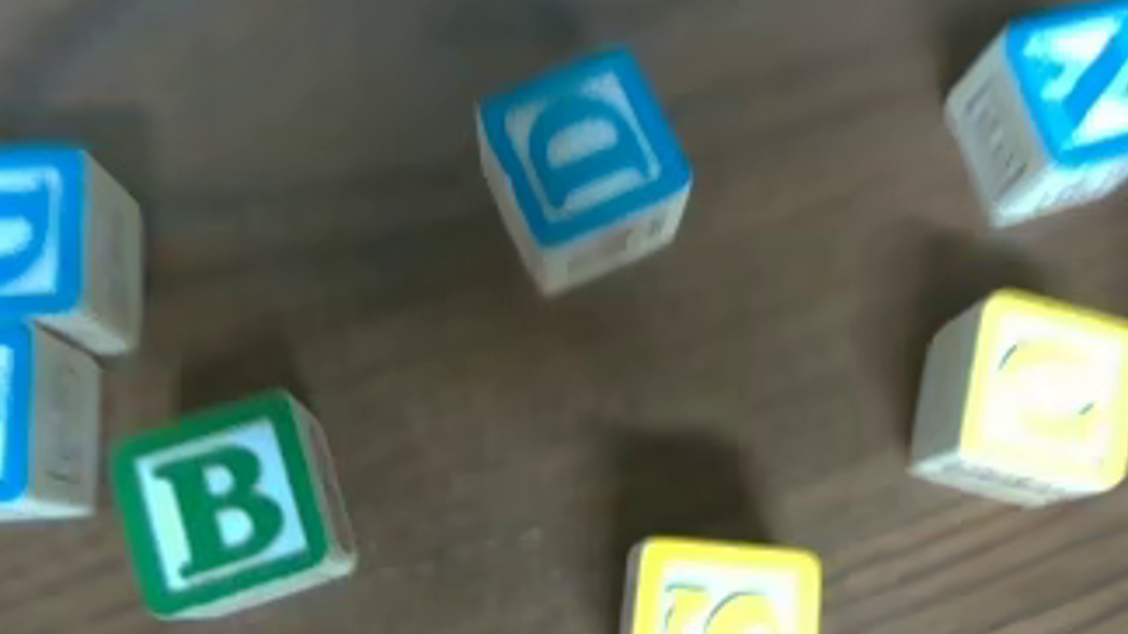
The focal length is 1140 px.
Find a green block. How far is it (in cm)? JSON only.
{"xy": [228, 499], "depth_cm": 18.2}
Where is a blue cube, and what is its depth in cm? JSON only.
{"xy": [583, 161], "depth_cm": 20.0}
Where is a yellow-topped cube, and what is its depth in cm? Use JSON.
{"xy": [722, 597], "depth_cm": 18.5}
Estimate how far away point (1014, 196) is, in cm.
22.3
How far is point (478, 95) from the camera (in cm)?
23.4
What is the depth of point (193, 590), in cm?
17.8
